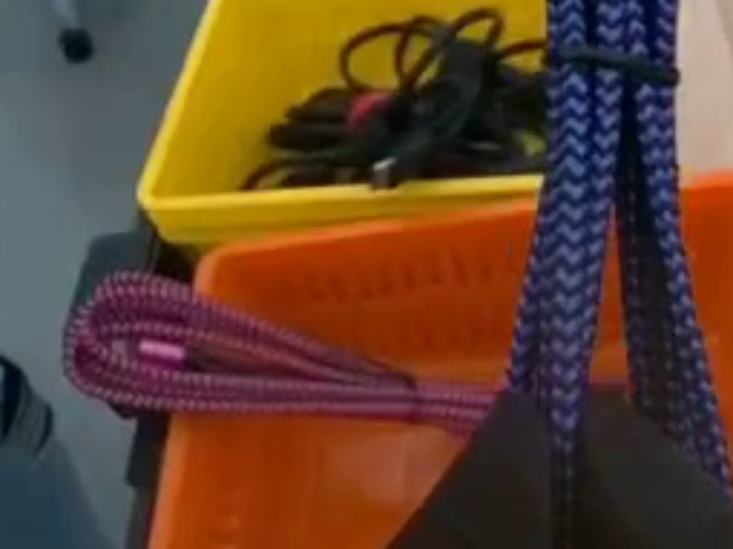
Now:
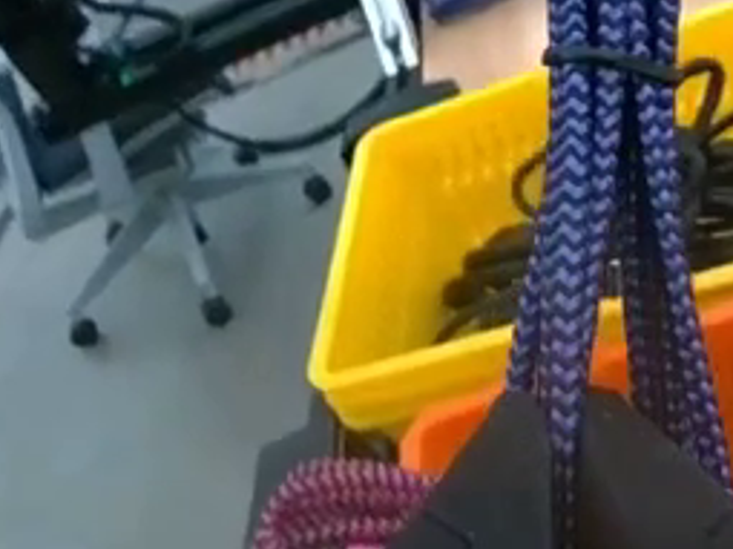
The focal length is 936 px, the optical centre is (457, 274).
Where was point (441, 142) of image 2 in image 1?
[288, 1]
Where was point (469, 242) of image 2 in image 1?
[298, 96]
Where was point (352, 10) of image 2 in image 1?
out of view
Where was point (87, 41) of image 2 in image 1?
out of view
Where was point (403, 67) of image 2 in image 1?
out of view
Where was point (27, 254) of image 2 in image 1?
out of view
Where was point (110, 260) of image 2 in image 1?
out of view
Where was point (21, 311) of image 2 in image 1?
out of view
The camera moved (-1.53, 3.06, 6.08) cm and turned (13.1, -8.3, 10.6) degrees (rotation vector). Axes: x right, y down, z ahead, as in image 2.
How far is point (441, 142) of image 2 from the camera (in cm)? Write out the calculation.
Same point in image 1: (288, 1)
Lens distortion: small
Corrected for the turn = (288, 1) rotated by (-13.1, 8.3, -10.6) degrees = (403, 246)
Parallax in y = 246 − 142 = 104 px
Pixels from centre = 246 − 274 = -28 px
Depth = (focal length × move down − pixels from centre × move ahead) / parallax = (936 × 3.06 − (-28) × 6.08) / 104 = (2864.16 − (-170.24)) / 104 = 3034.4 / 104 = 29.2 cm
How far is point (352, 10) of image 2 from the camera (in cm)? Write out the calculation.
Same point in image 1: out of view, so can't triangulate
Depth ≈ 59.9 cm
